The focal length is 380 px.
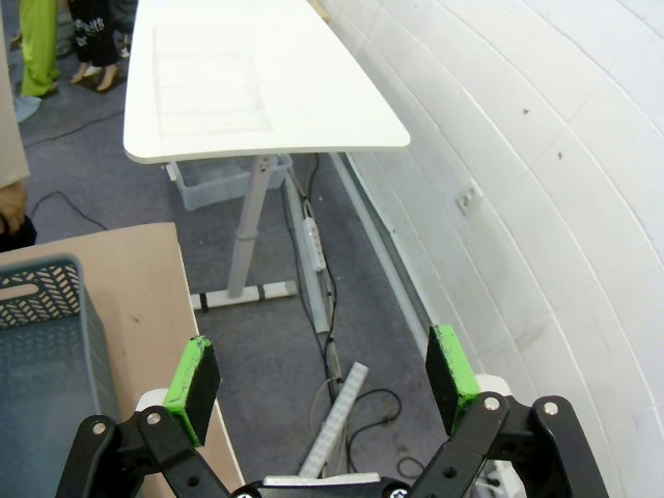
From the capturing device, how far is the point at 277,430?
4.091 feet

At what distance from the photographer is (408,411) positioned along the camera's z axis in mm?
1425

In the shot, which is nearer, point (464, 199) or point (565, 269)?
point (565, 269)

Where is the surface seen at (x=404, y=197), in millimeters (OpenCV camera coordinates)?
(328, -282, 1664)

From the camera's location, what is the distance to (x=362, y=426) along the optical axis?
1.34 meters

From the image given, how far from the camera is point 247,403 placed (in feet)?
4.14

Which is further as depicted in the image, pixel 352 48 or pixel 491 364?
pixel 352 48

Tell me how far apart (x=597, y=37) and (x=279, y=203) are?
1476mm

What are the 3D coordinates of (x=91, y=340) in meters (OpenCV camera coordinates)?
(-0.221, 0.074, 0.296)

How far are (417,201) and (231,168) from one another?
0.88 metres

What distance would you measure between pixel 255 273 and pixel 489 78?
116.2 centimetres

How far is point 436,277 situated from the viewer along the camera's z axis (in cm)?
156.1

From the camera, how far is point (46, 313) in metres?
0.37

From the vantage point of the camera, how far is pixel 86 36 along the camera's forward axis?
1.62 m

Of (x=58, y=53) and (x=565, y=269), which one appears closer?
(x=565, y=269)

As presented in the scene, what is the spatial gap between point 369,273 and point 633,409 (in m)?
1.23

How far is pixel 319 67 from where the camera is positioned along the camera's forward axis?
0.87m
